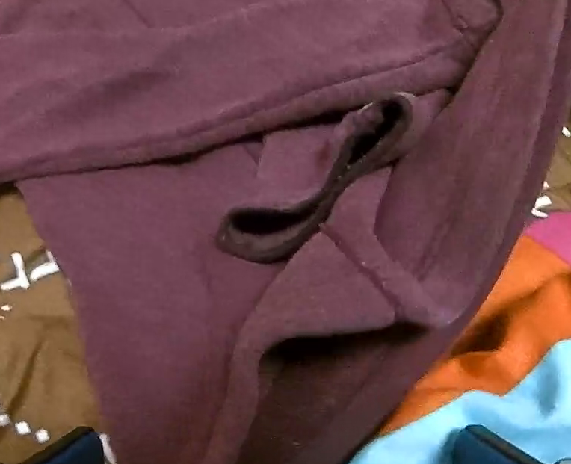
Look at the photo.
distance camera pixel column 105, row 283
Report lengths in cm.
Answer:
20.6 cm
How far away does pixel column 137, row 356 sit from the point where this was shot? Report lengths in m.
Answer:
0.185 m
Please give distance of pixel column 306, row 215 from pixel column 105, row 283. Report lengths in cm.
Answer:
8.2 cm
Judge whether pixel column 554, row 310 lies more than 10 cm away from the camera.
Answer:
yes
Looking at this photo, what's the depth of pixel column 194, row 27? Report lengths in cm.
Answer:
29.3 cm
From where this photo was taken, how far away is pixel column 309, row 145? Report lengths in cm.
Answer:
22.7 cm
